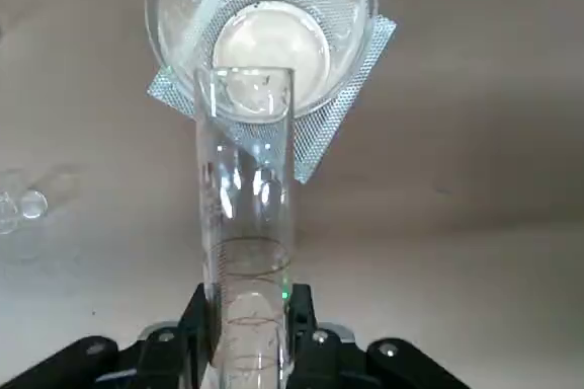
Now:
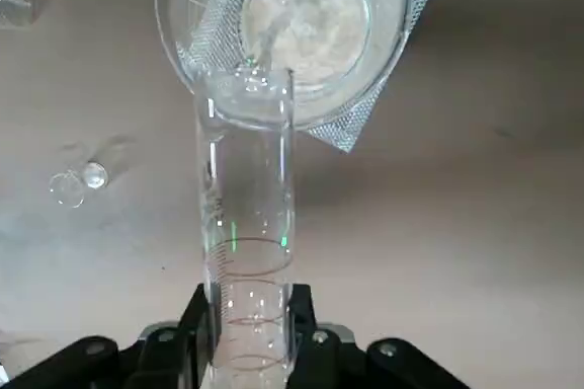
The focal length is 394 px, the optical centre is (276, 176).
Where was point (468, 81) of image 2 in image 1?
[412, 141]
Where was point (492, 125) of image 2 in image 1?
[433, 183]
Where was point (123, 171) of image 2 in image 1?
[64, 204]
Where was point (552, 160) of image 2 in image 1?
[485, 220]
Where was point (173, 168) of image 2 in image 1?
[121, 203]
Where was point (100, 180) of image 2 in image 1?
[38, 210]
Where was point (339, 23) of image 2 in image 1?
[303, 63]
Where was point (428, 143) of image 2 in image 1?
[376, 196]
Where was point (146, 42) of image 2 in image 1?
[111, 74]
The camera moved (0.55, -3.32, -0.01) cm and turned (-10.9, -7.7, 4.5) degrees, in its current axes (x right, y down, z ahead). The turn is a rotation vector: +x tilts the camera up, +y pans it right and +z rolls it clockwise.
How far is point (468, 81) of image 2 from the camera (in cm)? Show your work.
Same point in image 1: (412, 141)
Lens distortion: small
Corrected for the turn = (412, 141) rotated by (10.9, 7.7, -4.5) degrees = (475, 45)
Disparity in y = 45 - 81 = -36 px
Pixels from centre = 45 - 176 = -131 px
Depth = (focal length * move down - pixels from centre * move ahead) / disparity = (394 * (-3.32) - (-131) * (-0.01)) / (-36) = (-1308.08 - 1.31) / (-36) = -1309.39 / (-36) = 36.4 cm
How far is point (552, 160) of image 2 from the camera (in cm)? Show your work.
Same point in image 1: (485, 220)
Lens distortion: small
Corrected for the turn = (485, 220) rotated by (10.9, 7.7, -4.5) degrees = (559, 125)
Disparity in y = 125 - 160 = -35 px
Pixels from centre = 125 - 176 = -51 px
Depth = (focal length * move down - pixels from centre * move ahead) / disparity = (394 * (-3.32) - (-51) * (-0.01)) / (-35) = (-1308.08 - 0.51) / (-35) = -1308.59 / (-35) = 37.4 cm
